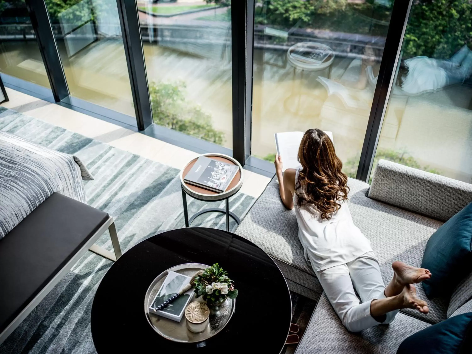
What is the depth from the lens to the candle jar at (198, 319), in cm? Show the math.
Opposite edges: (197, 301), (197, 332)
Physical size across the view: about 14.0 cm
Size in the image = 332 - 301 = 31 px
Focal length: about 420 px
Distance from the camera = focal length * physical size / size in the image = 420 * 14.0 / 31 = 189.7 cm
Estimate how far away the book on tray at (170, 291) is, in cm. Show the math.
Opposite edges: (185, 275), (163, 317)
Physical size across the view: about 22.3 cm
Size in the image = sqrt((185 - 163)^2 + (317 - 275)^2) = 47 px
Distance from the camera = focal length * physical size / size in the image = 420 * 22.3 / 47 = 199.3 cm
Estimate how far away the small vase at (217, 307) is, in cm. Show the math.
Opposite edges: (206, 303), (226, 299)
Physical size across the view: about 9.0 cm
Size in the image = sqrt((226 - 206)^2 + (303 - 299)^2) = 20 px
Distance from the camera = focal length * physical size / size in the image = 420 * 9.0 / 20 = 189.0 cm
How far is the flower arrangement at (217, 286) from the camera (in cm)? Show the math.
Opposite edges: (204, 270), (222, 302)
Physical size across the view: about 16.4 cm
Size in the image = sqrt((222 - 204)^2 + (302 - 270)^2) = 37 px
Distance from the camera = focal length * physical size / size in the image = 420 * 16.4 / 37 = 186.2 cm
